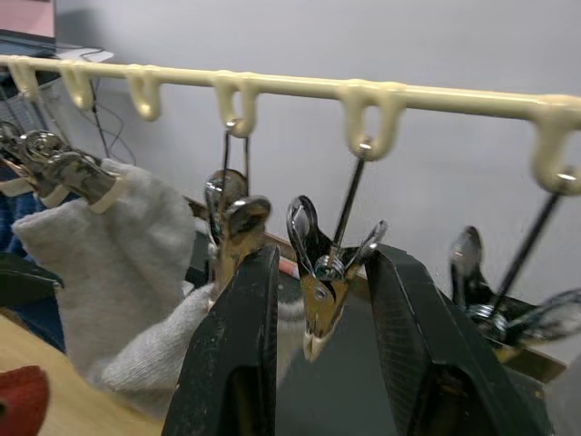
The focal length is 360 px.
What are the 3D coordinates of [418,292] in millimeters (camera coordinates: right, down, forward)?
(26, 16, 72)

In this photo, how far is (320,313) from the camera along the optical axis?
11.6 centimetres

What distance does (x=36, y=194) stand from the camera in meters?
0.178

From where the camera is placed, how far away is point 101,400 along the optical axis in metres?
0.298

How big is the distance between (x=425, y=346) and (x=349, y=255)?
3.7cm

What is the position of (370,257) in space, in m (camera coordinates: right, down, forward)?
(0.022, 0.011, 0.096)

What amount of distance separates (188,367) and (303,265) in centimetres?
4.9

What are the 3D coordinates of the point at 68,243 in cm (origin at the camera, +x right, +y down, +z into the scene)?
(-11.9, 1.5, 18.8)

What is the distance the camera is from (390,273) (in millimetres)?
83

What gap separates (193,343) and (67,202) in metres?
0.161

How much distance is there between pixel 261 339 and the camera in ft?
0.211

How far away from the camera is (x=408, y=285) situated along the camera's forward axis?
75 mm

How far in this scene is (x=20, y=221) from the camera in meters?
0.174

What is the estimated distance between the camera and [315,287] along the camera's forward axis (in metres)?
0.109

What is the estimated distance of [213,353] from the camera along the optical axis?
2.45 inches
